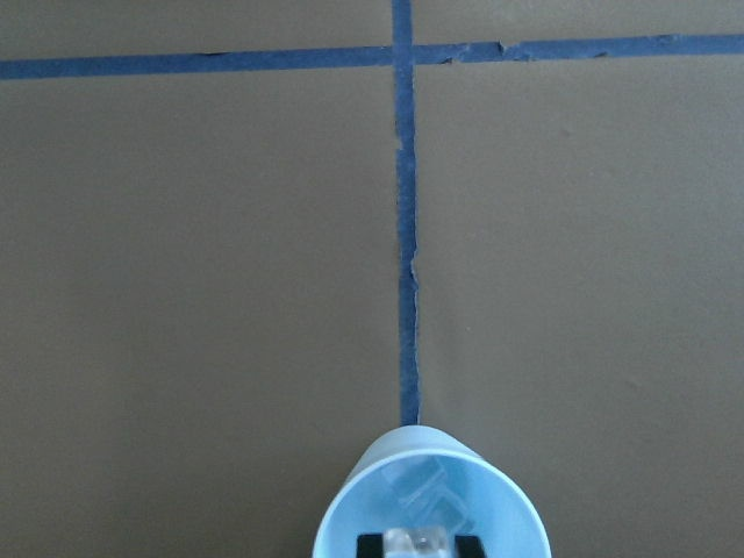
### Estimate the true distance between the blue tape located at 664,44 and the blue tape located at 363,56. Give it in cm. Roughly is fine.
15 cm.

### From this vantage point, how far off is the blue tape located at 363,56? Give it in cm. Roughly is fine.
27 cm.

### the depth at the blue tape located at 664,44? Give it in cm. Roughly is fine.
26 cm.

